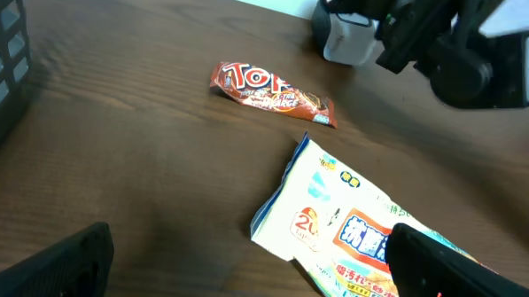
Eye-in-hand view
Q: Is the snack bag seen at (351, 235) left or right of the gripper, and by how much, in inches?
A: right 3.3
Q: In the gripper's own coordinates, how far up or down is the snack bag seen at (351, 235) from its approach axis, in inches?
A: down 3.9
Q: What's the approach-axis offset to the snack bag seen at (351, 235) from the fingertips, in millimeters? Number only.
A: 101
